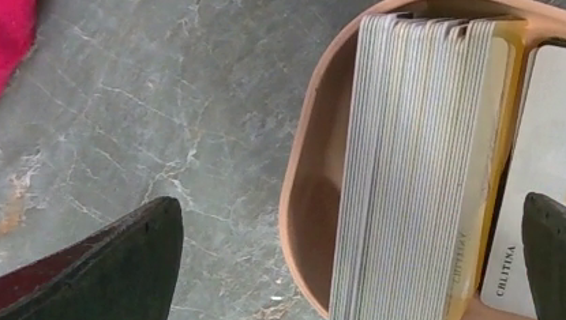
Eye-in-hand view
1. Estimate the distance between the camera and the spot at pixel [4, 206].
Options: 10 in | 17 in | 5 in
10 in
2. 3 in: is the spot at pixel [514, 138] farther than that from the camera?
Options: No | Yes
Yes
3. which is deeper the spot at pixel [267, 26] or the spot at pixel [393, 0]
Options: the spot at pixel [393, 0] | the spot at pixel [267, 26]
the spot at pixel [267, 26]
